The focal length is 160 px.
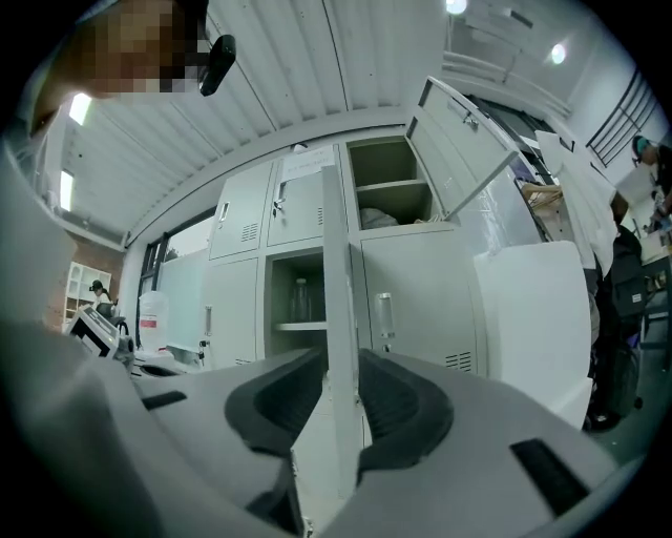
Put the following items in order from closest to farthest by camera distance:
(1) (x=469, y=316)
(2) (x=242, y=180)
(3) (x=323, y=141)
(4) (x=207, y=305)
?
1. (1) (x=469, y=316)
2. (4) (x=207, y=305)
3. (2) (x=242, y=180)
4. (3) (x=323, y=141)

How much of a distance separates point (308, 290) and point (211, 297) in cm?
39.2

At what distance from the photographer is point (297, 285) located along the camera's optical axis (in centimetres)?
65.8

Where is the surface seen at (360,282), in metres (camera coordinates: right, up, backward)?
(0.055, -0.028, -0.392)

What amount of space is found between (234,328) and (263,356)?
0.443 ft

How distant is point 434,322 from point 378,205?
1.537 feet

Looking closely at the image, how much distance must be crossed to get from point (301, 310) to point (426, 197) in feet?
2.22

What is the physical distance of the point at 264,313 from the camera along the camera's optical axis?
425mm

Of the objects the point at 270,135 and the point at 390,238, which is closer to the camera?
the point at 390,238

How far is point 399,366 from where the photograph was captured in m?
0.08

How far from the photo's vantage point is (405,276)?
0.37m

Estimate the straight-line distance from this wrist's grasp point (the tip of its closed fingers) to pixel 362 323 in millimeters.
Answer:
277

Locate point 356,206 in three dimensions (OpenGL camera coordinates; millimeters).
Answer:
(54, 191, -451)

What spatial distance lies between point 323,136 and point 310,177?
3.802ft

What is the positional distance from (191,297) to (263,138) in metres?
1.97

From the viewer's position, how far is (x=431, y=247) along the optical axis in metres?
0.38

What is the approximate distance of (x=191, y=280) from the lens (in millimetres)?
1548

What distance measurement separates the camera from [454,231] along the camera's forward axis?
37.2cm

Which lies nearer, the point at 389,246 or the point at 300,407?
the point at 300,407

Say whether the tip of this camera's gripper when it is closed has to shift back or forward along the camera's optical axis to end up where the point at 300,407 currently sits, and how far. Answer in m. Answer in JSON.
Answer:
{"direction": "back", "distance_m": 0.030}

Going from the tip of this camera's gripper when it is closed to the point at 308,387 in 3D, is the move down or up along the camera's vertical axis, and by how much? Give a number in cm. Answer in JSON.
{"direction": "down", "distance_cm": 2.2}

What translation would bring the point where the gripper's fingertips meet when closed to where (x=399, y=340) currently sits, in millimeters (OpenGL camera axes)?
(149, -110, -232)

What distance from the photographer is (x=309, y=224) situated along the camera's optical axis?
1.528 ft

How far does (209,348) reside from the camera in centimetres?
43.3

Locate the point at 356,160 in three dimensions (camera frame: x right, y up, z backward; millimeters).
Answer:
(78, 478, -605)

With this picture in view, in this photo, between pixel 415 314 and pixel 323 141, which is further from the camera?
pixel 323 141

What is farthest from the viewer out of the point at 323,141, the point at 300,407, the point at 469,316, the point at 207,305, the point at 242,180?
the point at 323,141
